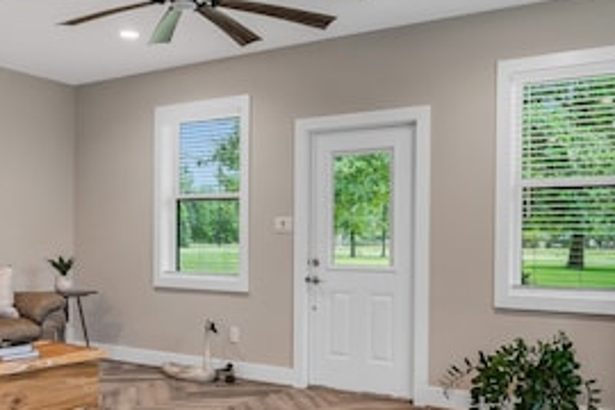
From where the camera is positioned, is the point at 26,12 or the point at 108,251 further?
the point at 108,251

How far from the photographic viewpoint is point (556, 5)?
4285 millimetres

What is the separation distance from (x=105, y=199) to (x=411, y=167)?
3.02 metres

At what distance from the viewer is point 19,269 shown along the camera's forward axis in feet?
19.5

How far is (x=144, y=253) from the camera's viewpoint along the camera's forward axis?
5982mm

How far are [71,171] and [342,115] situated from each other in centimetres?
297

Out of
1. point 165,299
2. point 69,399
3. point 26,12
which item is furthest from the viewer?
point 165,299

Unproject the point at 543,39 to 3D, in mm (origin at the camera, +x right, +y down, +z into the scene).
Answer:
(1457, -1010, 4310)

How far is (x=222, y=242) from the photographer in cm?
564

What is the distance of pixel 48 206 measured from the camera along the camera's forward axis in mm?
6258

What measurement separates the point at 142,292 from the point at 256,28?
2.58 meters

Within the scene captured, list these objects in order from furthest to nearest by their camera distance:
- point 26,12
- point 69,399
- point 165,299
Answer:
point 165,299 > point 26,12 > point 69,399

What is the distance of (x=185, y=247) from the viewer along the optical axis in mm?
5883

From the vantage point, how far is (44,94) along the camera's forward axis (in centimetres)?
626

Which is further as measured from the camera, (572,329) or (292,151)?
(292,151)

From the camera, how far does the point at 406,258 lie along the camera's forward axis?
4750 millimetres

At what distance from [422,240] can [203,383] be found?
203 centimetres

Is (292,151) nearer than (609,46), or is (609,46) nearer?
(609,46)

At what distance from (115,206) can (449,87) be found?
3271 mm

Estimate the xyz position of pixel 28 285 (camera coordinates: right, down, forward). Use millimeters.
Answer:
(-2567, 753, 6034)

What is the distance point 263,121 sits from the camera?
17.6 feet

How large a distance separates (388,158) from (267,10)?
72.5 inches

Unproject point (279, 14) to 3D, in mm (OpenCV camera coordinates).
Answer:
(-146, -927, 3385)
